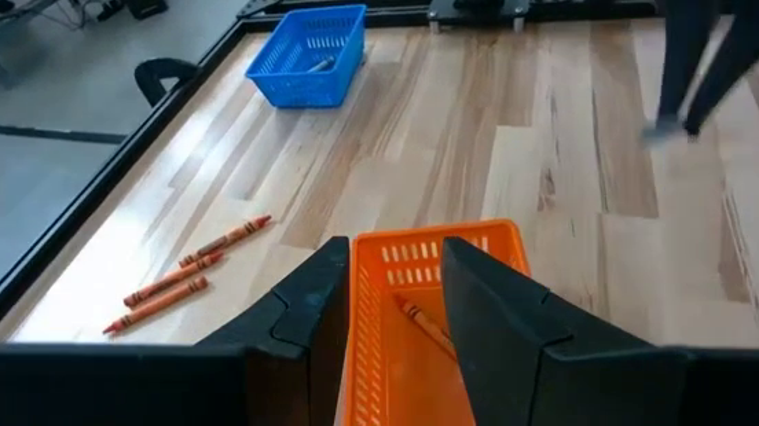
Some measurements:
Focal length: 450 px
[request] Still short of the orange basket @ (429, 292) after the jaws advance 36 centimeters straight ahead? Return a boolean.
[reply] False
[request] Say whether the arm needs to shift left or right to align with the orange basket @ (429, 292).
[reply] Right
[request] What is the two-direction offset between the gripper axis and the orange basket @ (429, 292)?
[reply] 4.1 centimeters right, 13.6 centimeters down
